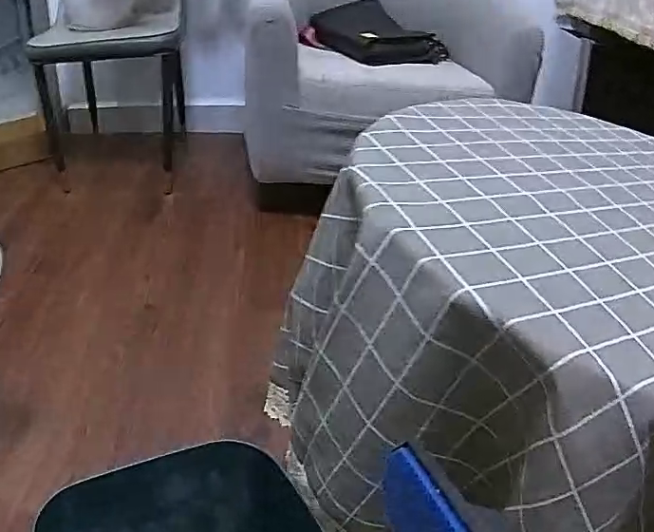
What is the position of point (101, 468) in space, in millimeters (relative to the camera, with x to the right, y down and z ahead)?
(-321, 303, 776)

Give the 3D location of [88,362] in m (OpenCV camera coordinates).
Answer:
(-0.418, 0.174, 0.964)

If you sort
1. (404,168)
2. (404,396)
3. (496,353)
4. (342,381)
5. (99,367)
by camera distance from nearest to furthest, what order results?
(496,353) < (404,396) < (342,381) < (404,168) < (99,367)

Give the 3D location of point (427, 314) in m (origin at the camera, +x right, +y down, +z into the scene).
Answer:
(0.059, 0.027, 0.331)

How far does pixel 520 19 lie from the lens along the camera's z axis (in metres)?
1.241

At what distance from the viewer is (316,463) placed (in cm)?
43.0

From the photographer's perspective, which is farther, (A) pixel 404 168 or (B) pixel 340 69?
(B) pixel 340 69

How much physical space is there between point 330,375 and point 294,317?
162 millimetres

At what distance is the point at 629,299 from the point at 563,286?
49mm

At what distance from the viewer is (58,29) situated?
1419mm

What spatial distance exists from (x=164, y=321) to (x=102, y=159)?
2.842ft

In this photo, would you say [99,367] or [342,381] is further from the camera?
[99,367]

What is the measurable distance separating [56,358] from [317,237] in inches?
26.22

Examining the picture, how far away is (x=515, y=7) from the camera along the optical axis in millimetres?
1285

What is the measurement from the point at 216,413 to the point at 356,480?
549 millimetres

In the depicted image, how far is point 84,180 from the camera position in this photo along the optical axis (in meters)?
1.579

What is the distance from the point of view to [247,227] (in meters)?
1.411

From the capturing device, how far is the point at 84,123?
1.876 metres

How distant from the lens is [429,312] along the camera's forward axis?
33.0 cm

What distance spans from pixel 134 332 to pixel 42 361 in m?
0.183

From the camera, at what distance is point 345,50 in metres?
1.455

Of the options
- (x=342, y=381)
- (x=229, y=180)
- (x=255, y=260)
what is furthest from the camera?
(x=229, y=180)

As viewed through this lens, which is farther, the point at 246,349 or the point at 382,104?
the point at 382,104
